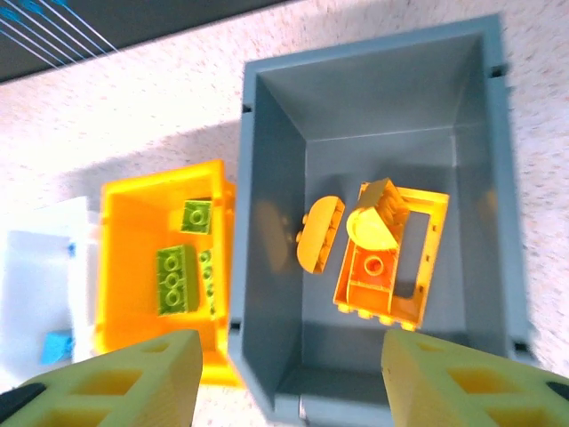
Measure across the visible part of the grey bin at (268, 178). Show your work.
Real size ≈ 14.8 cm
Edges: (235, 241), (516, 213)
Size in the image = √((516 - 235)² + (241 - 213)²) = 282 px
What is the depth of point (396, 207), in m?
0.253
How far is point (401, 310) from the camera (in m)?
0.252
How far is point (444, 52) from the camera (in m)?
0.202
